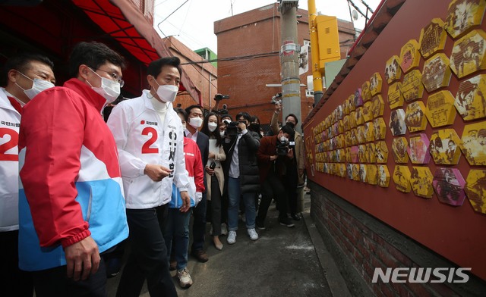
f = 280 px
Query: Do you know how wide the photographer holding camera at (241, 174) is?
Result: 0.45 m
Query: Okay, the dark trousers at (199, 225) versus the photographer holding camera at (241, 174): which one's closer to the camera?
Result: the dark trousers
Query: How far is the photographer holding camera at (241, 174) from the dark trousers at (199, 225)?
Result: 0.90 m
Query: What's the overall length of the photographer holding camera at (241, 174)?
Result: 1.73 m
